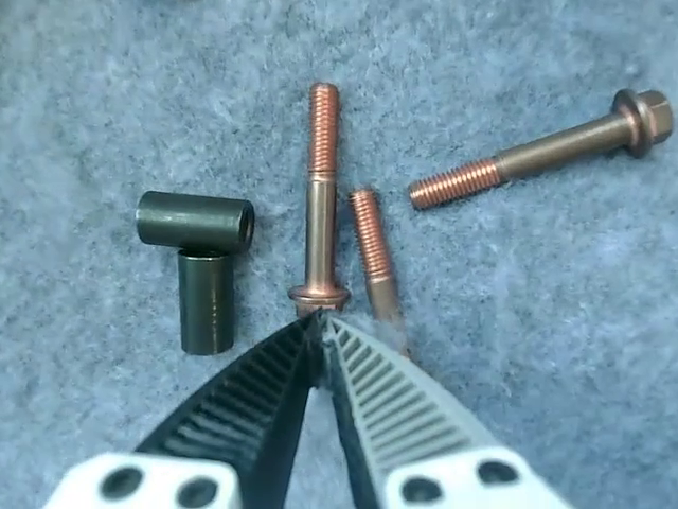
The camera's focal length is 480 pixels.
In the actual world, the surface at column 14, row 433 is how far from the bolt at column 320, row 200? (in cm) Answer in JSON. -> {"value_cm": 15.8}
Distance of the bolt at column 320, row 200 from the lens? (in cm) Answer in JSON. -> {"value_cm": 15.1}
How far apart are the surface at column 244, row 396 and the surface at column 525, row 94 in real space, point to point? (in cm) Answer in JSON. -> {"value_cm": 12.0}
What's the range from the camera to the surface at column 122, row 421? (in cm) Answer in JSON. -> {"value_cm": 18.4}
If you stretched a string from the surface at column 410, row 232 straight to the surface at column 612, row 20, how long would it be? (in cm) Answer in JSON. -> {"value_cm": 8.6}
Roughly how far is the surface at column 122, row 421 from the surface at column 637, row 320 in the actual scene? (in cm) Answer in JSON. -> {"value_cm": 18.8}
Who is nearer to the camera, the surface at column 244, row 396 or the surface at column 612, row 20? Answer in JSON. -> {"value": "surface at column 244, row 396"}
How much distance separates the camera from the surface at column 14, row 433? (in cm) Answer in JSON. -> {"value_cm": 19.1}
